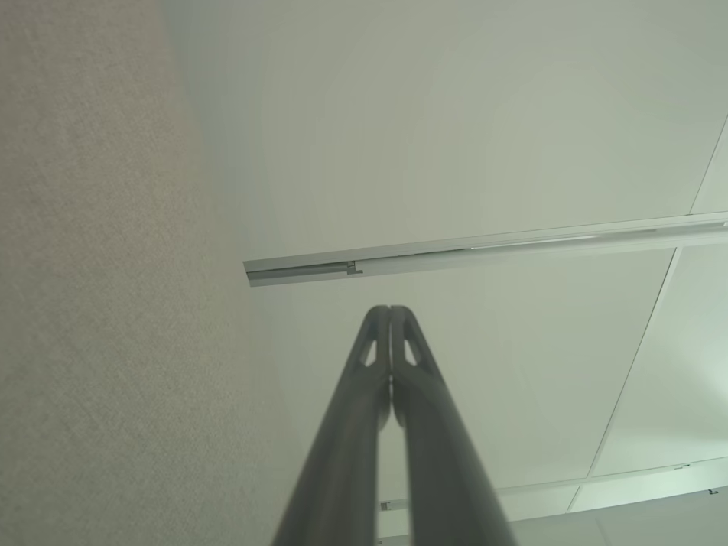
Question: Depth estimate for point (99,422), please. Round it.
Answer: 8 inches

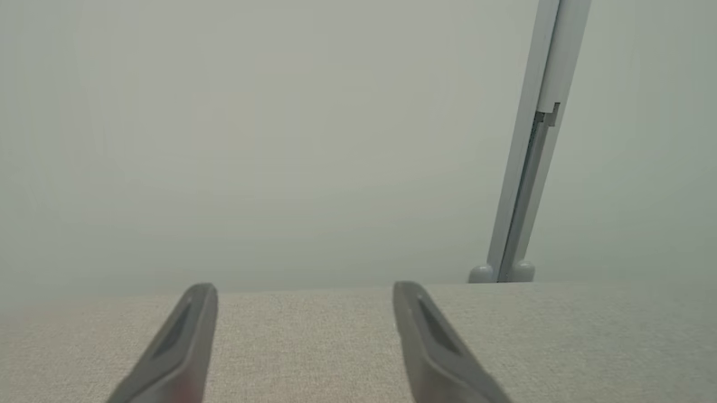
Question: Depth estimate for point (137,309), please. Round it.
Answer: 15 inches

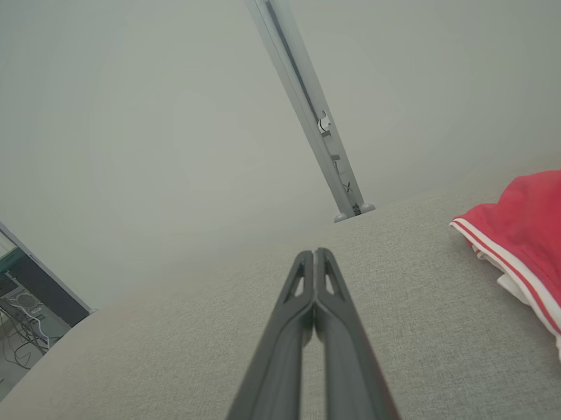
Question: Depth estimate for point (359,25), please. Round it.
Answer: 24 inches

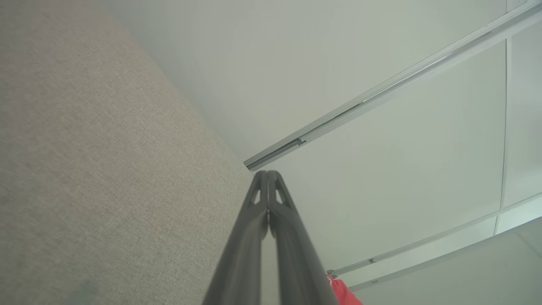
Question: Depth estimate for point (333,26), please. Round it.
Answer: 24 inches

